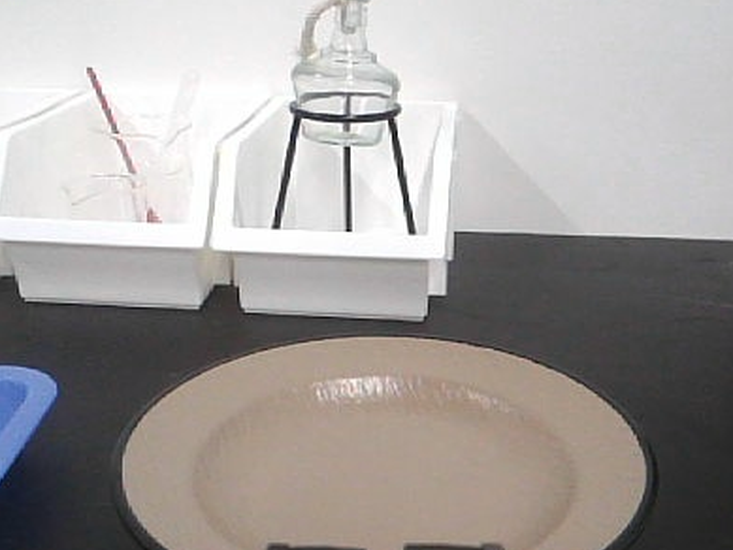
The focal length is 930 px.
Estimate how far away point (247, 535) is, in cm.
37.4
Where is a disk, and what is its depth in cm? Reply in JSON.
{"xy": [385, 464], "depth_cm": 42.7}
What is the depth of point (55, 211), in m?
0.673
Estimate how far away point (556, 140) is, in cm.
78.2
